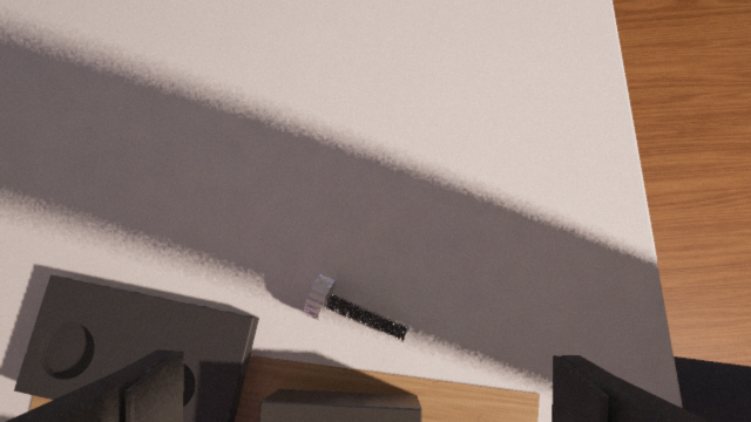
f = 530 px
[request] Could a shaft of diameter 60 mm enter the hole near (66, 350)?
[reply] Nope
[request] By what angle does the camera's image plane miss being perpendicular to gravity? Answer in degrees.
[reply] Around 12°
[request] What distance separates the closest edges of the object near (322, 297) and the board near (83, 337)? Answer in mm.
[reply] Around 27 mm
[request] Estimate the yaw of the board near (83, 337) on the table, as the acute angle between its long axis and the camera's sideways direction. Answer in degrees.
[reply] Around 11°
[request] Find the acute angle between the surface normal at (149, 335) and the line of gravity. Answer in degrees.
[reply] Around 0°
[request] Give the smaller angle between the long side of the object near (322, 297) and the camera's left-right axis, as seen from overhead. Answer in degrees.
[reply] Around 23°
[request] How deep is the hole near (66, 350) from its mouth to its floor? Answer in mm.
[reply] Around 7 mm
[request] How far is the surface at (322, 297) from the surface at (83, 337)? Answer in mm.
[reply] Around 136 mm
